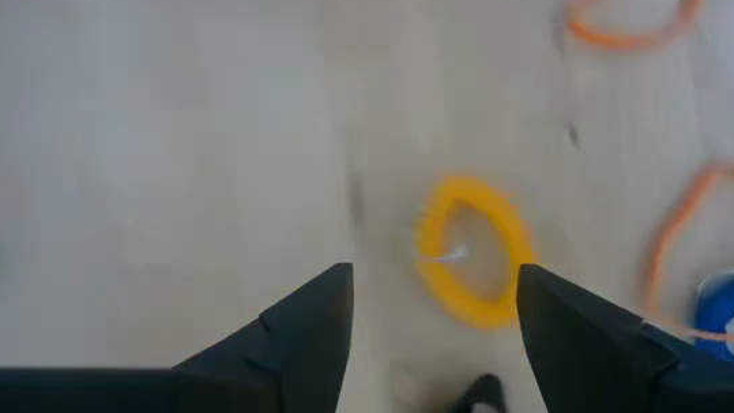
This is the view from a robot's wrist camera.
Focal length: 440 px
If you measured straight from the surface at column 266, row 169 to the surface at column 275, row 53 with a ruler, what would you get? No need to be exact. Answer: 2 inches
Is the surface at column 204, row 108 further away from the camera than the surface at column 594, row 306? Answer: yes
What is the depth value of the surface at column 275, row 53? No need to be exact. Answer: 7 inches
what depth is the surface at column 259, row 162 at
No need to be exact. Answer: 7 inches
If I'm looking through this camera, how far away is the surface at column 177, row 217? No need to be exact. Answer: 7 inches
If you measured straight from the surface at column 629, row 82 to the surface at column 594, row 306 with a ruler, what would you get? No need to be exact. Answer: 5 inches
